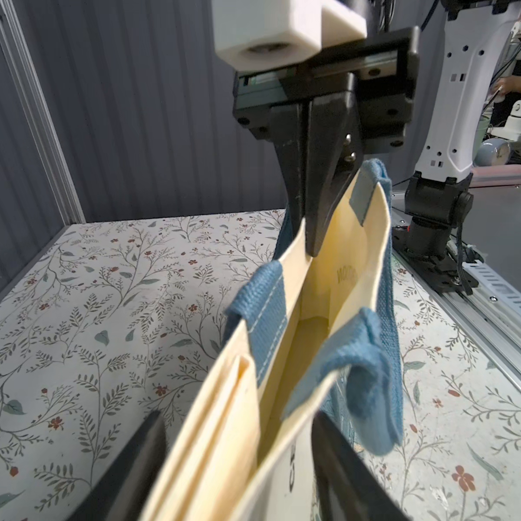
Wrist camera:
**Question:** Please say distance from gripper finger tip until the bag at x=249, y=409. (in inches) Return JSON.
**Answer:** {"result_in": 0.5}

